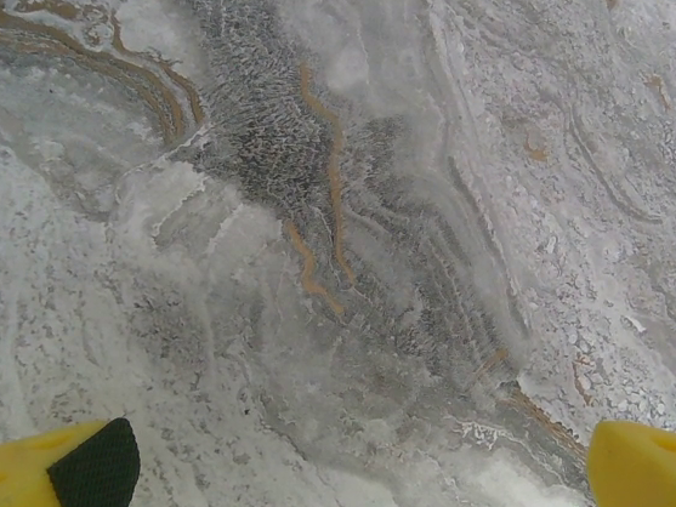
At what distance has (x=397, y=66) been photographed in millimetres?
145

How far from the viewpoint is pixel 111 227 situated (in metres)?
0.118

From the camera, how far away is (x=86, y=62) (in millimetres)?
122

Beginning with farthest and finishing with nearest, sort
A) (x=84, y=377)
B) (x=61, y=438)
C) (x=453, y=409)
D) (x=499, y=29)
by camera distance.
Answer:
(x=499, y=29), (x=453, y=409), (x=84, y=377), (x=61, y=438)

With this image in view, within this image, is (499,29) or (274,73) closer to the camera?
(274,73)

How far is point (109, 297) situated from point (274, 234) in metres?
0.043

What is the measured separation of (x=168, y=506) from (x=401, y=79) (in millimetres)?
132

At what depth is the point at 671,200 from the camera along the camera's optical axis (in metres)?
0.167

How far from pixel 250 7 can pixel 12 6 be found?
0.190ft

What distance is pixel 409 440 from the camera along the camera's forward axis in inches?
5.11

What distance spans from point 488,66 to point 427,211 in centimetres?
5.5

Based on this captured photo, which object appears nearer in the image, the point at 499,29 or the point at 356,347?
the point at 356,347

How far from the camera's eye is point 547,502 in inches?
5.44

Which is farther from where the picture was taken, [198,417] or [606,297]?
[606,297]

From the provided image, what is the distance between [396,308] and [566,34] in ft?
0.380

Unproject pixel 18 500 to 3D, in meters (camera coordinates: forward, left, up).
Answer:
(0.064, 0.043, -0.034)

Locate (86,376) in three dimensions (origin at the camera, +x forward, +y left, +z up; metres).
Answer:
(0.112, 0.059, -0.029)

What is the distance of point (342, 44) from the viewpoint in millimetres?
141

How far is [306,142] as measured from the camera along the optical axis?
0.441 feet

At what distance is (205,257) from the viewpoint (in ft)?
0.403

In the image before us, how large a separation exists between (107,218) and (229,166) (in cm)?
3.3

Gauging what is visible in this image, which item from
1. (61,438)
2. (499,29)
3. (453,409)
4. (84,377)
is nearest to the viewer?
(61,438)

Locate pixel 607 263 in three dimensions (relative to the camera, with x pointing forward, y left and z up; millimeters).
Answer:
(156, -90, -3)
